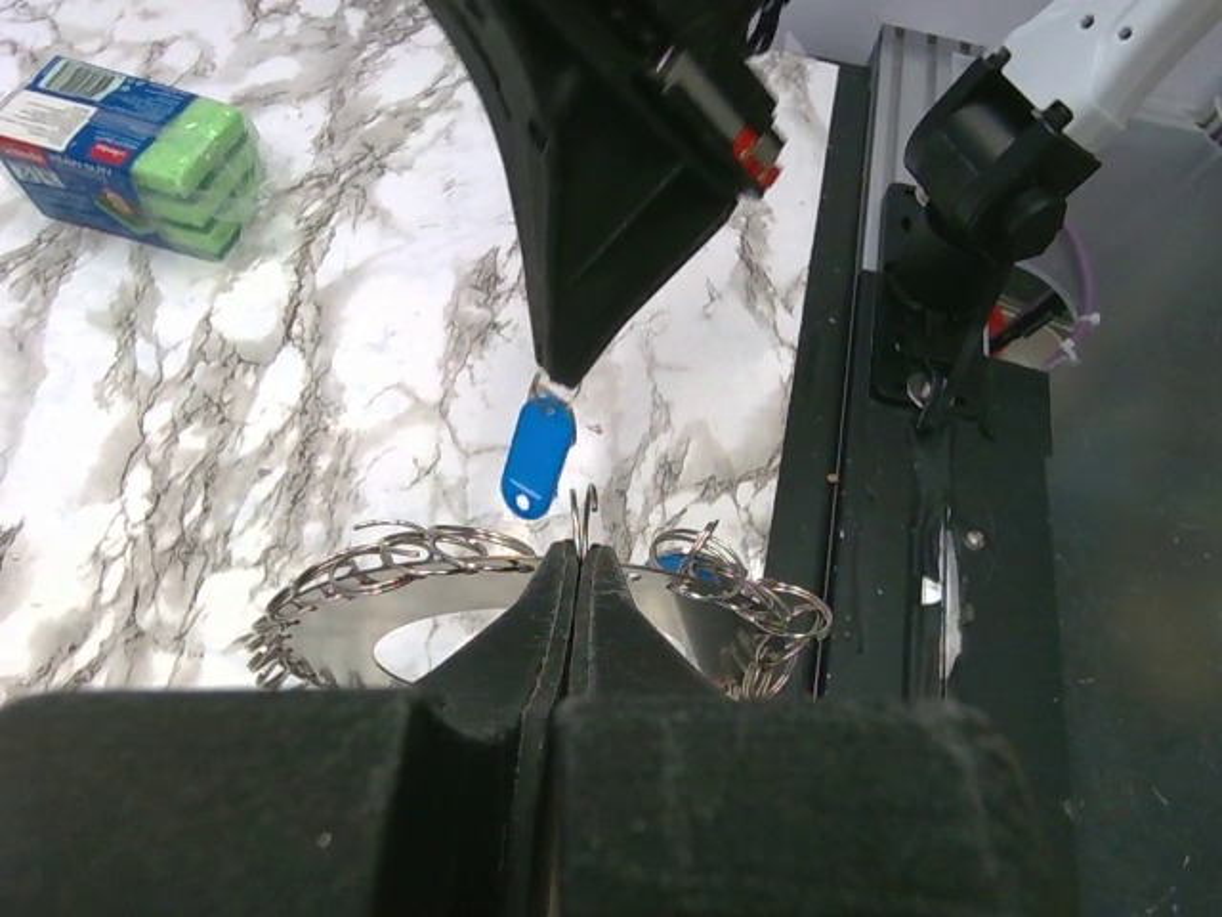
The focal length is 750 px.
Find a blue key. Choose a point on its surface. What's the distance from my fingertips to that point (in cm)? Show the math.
Where the fingertips would meet: at (584, 562), depth ~ 14.9 cm
Blue key: at (545, 434), depth ~ 26.2 cm
Ahead = object depth - fingertip depth = 26.2 - 14.9 = 11.3 cm
Right of the fingertips ~ -1.8 cm
Down from the fingertips ~ -3.0 cm
Distance = sqrt(ahead**2 + right**2 + down**2) = sqrt(11.3**2 + (-1.8)**2 + (-3.0)**2) = 11.8 cm
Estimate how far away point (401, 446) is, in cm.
41.8
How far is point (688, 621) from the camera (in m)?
0.168
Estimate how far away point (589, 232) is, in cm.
22.4
